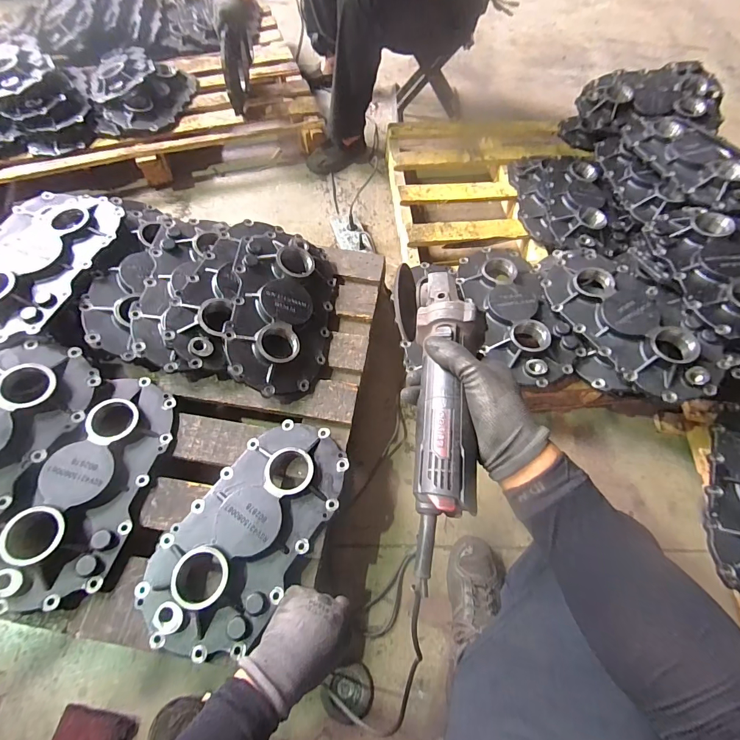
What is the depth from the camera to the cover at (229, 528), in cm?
66.6
